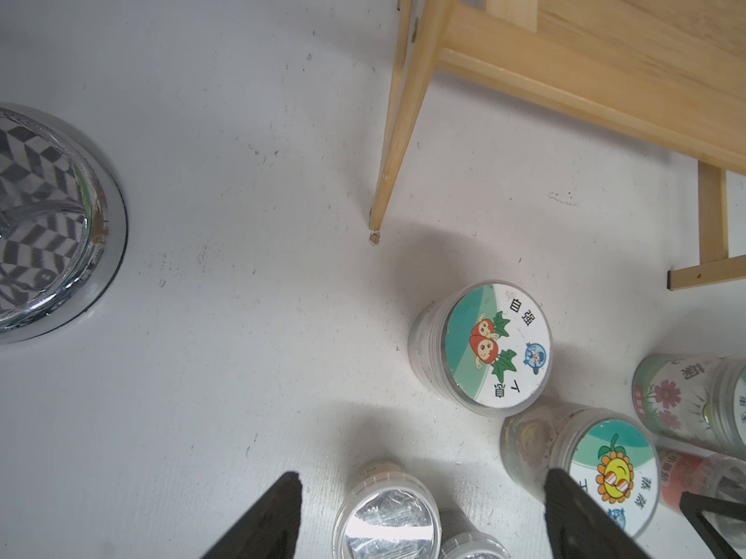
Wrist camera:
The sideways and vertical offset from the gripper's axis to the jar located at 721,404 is 25.2 cm to the right and 9.6 cm down.
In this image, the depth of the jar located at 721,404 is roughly 25.3 cm.
